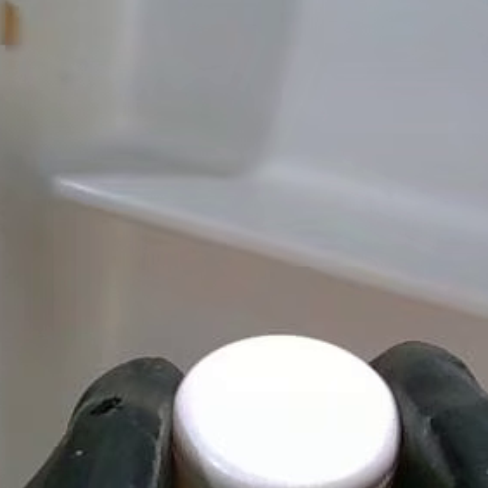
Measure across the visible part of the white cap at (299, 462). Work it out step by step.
Physical size ≈ 2.4 cm
Edges: (177, 462), (393, 462)
Size in the image = 393 - 177 = 216 px
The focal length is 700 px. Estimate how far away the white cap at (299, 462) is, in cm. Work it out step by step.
Depth = focal length · physical size / size in the image = 700 · 2.4 / 216 = 7.8 cm
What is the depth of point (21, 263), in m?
0.286
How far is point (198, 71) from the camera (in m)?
0.286
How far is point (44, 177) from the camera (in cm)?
27.3
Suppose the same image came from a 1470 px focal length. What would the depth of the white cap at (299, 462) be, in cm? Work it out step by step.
Depth = focal length · physical size / size in the image = 1470 · 2.4 / 216 = 16.3 cm
